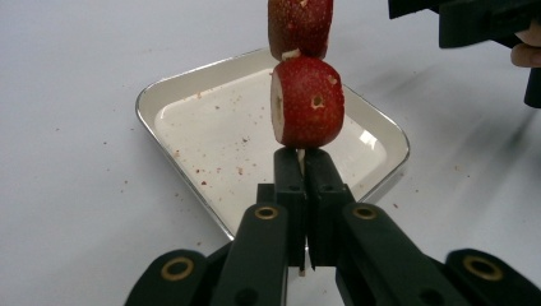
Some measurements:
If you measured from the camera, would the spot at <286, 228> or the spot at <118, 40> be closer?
The spot at <286, 228>.
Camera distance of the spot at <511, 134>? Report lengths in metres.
Around 0.256 m.
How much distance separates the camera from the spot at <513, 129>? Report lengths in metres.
Around 0.262 m.
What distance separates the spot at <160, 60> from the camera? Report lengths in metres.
Around 0.238 m.
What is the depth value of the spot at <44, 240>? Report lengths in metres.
Around 0.135 m.
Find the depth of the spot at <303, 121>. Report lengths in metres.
Around 0.088 m.
